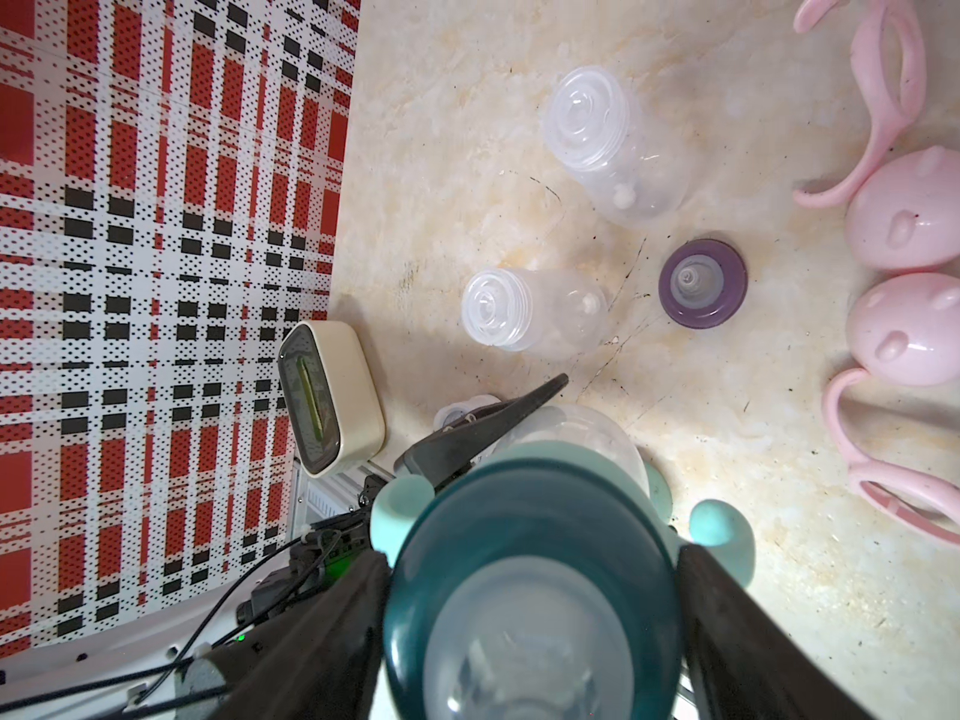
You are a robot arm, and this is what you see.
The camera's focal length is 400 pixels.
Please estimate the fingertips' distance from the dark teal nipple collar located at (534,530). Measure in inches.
Close to 0.9 inches.

